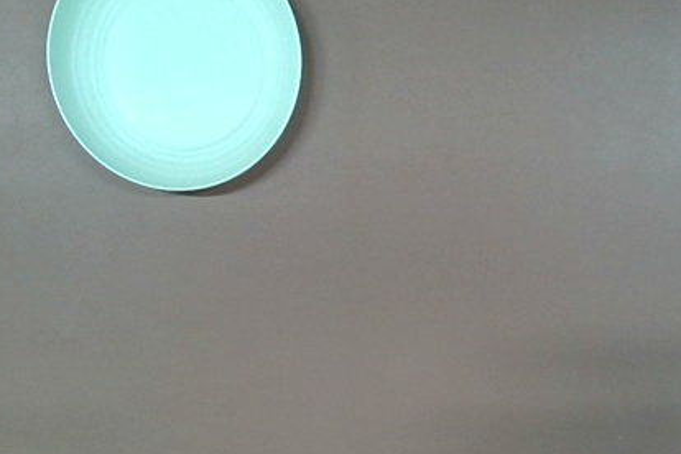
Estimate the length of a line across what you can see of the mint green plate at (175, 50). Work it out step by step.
True size ≈ 22.7 cm
Edges: (46, 57), (300, 57)
Size in pixels = 300 - 46 = 254 px
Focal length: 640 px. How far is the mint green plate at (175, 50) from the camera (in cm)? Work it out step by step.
Distance = focal length × true size / size in pixels = 640 × 22.7 / 254 = 57.2 cm
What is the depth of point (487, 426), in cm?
63.1
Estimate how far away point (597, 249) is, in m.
0.602
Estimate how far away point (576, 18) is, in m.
0.570
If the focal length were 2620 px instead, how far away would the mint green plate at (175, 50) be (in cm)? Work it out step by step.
Distance = focal length × true size / size in pixels = 2620 × 22.7 / 254 = 234.1 cm
